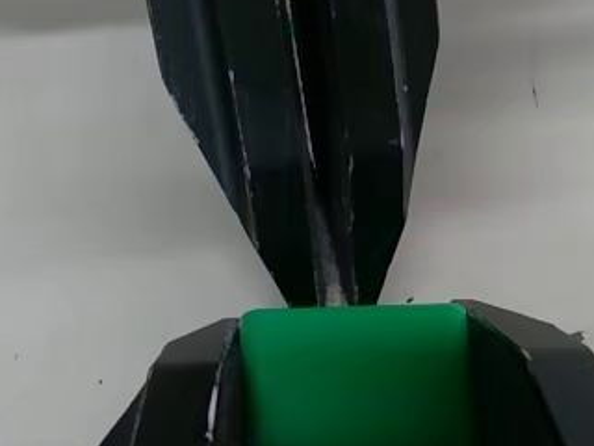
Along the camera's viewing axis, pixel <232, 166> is 9.1 cm out.
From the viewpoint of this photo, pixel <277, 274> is 9.4 cm away.
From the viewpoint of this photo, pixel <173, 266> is 10.8 cm away.
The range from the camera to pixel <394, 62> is 8.9 cm.
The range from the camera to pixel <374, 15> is 8.9 cm.
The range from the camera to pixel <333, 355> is 8.5 cm.
